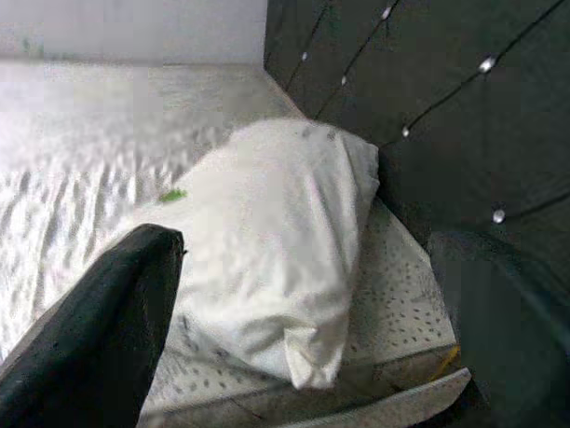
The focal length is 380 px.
> From this vantage point, how far off is point 332,348 (mm)? Tell me briefly.
Roughly 400 millimeters.
> I'd like to know which is nearer the camera: point 22,244 or point 64,310. Answer in a sentence.
The closer one is point 64,310.
> camera to point 537,75 distance pls
I need it in mm. Tell me briefly.
Looks like 477 millimeters.
> Point 394,170 and point 115,113: which is further from the camera? Answer in a sentence.
That would be point 115,113.
> Tell me the distance between the camera and point 252,192. I need it in mm. Tell me briefly.
About 522 millimeters.
> How far is point 252,192 away from point 64,310 (mm)? Tell me briefly.
Around 462 millimeters, point to point.
